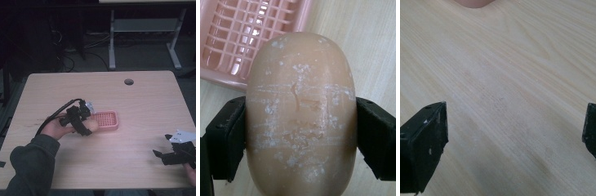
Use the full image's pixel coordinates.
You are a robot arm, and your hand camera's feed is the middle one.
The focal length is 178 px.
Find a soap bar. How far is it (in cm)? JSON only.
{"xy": [300, 110], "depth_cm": 7.4}
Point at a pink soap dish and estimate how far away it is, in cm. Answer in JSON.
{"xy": [232, 37], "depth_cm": 15.4}
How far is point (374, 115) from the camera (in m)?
0.08
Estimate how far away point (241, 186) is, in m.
0.16
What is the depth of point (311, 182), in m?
0.07
